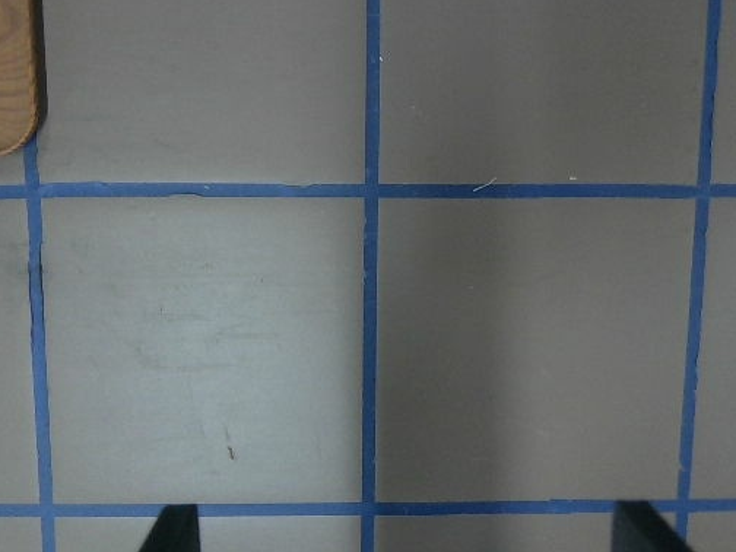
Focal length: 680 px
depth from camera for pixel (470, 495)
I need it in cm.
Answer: 51.5 cm
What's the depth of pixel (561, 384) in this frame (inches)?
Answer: 20.0 in
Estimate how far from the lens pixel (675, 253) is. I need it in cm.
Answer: 50.0 cm
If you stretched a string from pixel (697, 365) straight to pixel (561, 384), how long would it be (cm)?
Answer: 10.3 cm
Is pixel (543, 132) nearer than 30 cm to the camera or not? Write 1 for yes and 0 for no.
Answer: 0
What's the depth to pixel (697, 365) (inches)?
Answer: 20.1 in
